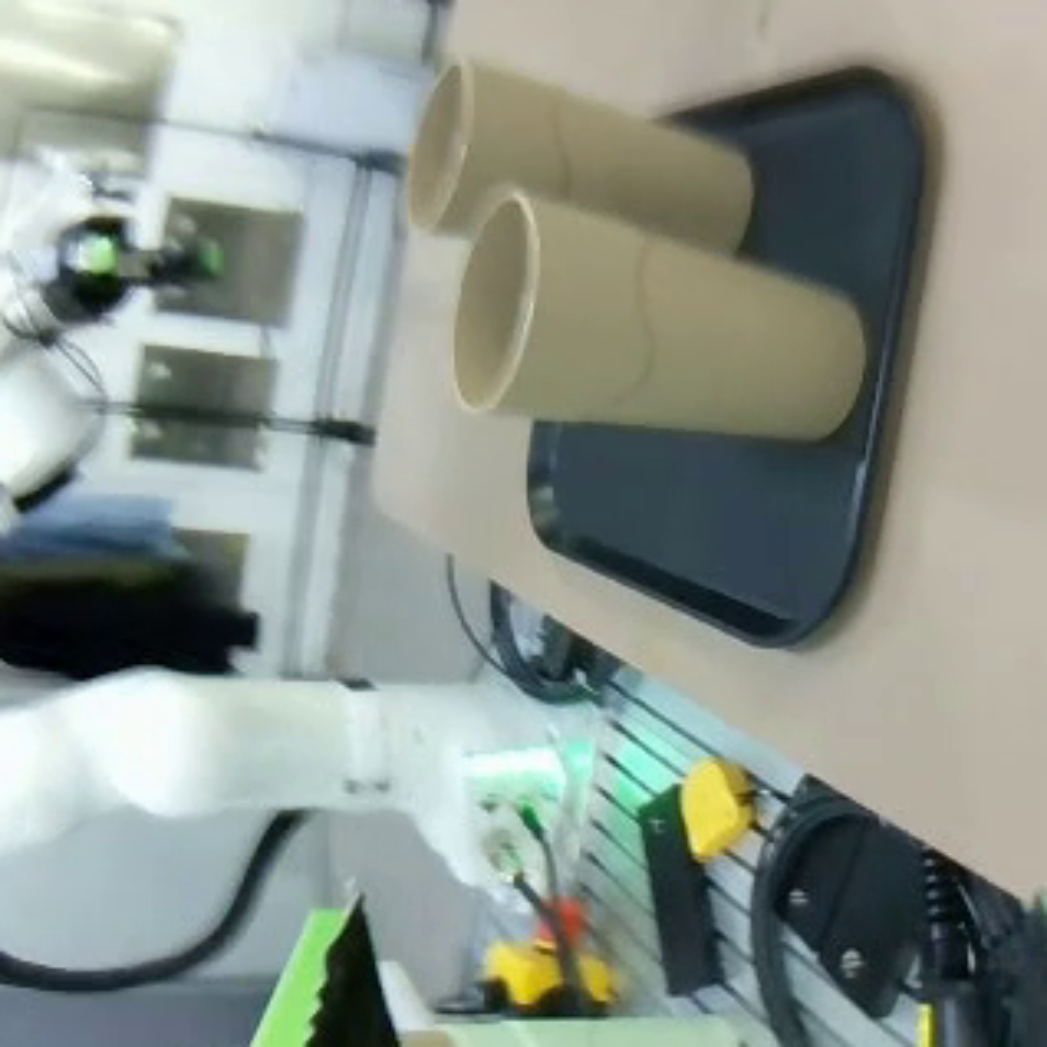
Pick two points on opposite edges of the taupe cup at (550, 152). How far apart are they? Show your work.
Real span ~ 16.5 cm
Endpoints: (415, 143), (747, 167)
Span in the image = sqrt((747 - 415)**2 + (167 - 143)**2) = 333 px
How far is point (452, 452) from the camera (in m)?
0.930
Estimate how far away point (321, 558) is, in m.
4.245
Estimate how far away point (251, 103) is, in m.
3.777
